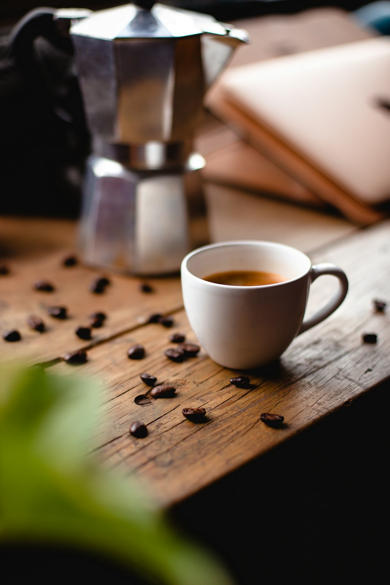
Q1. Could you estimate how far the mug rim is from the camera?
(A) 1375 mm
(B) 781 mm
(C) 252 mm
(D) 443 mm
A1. D

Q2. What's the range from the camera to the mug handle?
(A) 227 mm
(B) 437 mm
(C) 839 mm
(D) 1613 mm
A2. B

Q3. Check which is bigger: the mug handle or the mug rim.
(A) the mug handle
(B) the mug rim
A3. B

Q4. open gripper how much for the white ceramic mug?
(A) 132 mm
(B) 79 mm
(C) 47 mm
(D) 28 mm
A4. B

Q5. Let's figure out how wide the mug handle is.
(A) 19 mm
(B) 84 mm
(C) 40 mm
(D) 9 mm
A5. A

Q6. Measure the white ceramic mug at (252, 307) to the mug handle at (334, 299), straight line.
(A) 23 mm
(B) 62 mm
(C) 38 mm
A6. B

